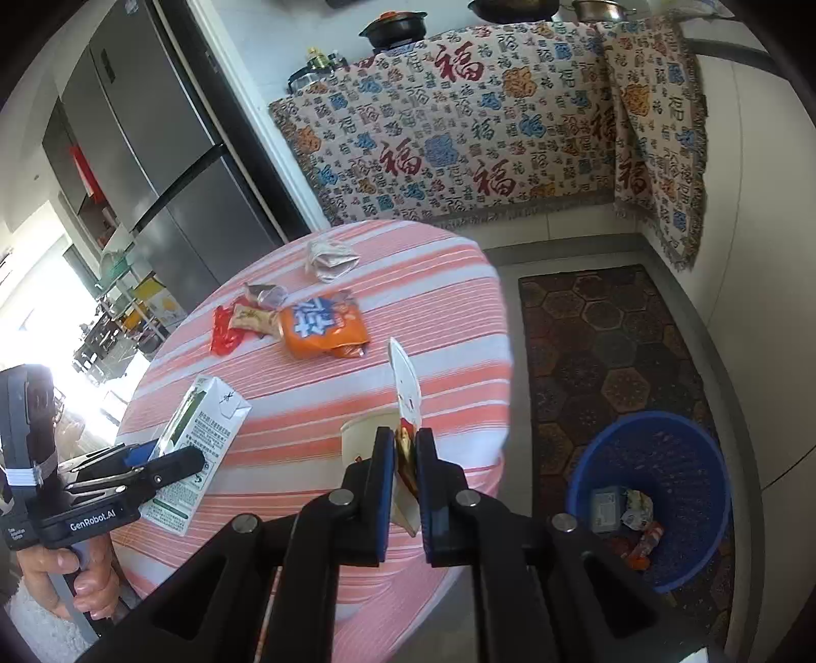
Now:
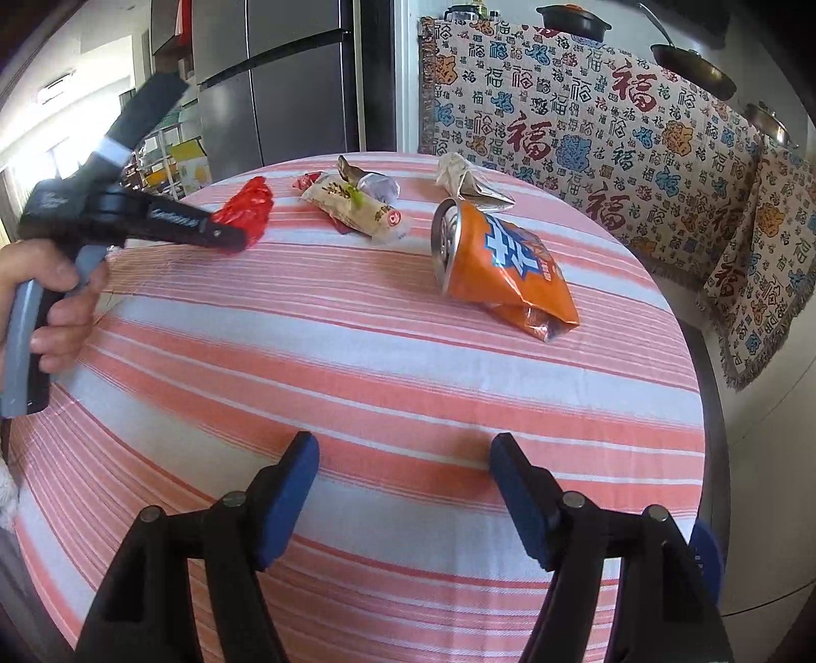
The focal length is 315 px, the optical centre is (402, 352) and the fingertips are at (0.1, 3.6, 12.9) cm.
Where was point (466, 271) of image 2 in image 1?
[294, 348]
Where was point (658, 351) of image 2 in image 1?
[456, 319]
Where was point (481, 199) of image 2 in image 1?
[335, 268]
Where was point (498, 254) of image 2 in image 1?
[303, 332]
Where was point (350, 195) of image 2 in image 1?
[253, 315]
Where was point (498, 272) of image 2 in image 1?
[306, 342]
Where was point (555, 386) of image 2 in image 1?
[366, 381]
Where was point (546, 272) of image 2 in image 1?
[340, 322]
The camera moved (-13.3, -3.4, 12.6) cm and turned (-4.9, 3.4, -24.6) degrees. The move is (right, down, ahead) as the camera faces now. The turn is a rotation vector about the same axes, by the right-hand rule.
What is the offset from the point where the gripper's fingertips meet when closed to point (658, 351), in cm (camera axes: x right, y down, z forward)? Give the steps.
Same point in image 1: (456, 319)
Lens distortion: too large to triangulate
Depth ≈ 17.0 cm
Right of the camera ≈ 18.3 cm
Down from the camera ≈ -0.1 cm
From the fingertips = (right, down, depth) − fingertips = (18.3, -0.1, 17.0) − (0.1, 3.6, 12.9) = (18.2, -3.7, 4.1) cm
Is that point where the fingertips would close? no
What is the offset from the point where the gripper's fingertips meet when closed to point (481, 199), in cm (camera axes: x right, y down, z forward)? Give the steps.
Same point in image 1: (335, 268)
Lens distortion: too large to triangulate
Depth ≈ 28.0 cm
Right of the camera ≈ 7.9 cm
Down from the camera ≈ -15.3 cm
From the fingertips = (right, down, depth) − fingertips = (7.9, -15.3, 28.0) − (0.1, 3.6, 12.9) = (7.8, -18.9, 15.1) cm
Is that point where the fingertips would close? no
